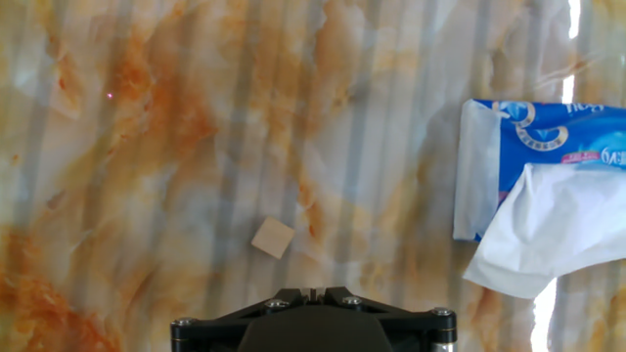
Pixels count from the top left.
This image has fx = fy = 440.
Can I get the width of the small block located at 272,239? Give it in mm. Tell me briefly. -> Around 20 millimeters, I'd say.
